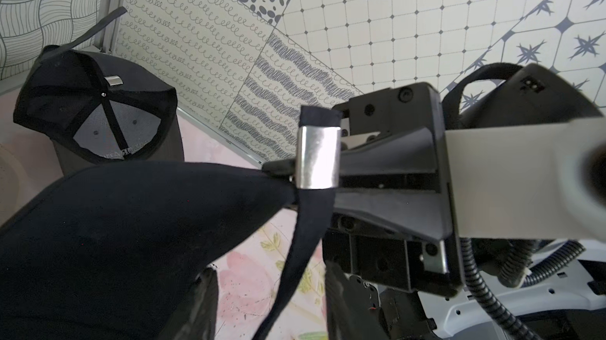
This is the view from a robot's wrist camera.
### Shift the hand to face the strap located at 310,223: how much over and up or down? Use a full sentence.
Aligning the claw with the strap located at 310,223 in the tool frame takes 1 cm to the right and 2 cm up.

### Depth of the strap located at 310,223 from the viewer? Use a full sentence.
From the lens, the strap located at 310,223 is about 9 cm away.

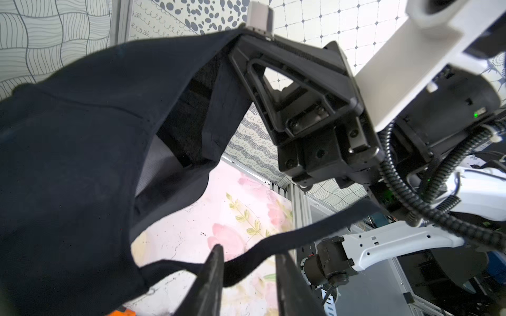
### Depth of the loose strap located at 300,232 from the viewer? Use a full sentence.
From the lens, the loose strap located at 300,232 is about 9 cm away.

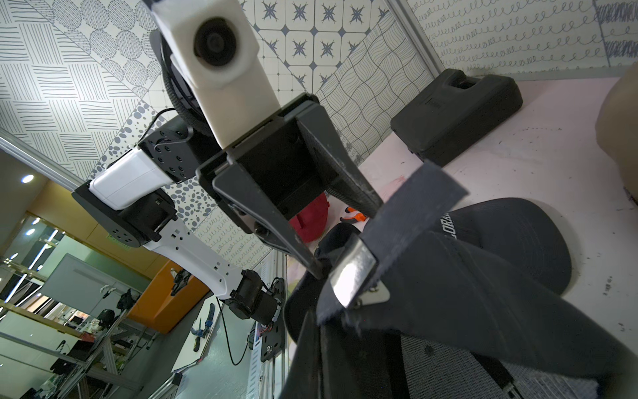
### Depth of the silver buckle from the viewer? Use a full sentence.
From the lens, the silver buckle is about 8 cm away.

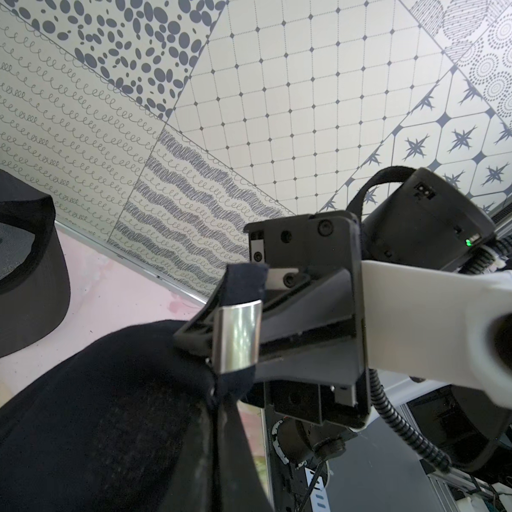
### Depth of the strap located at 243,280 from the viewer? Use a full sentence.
From the lens, the strap located at 243,280 is about 9 cm away.

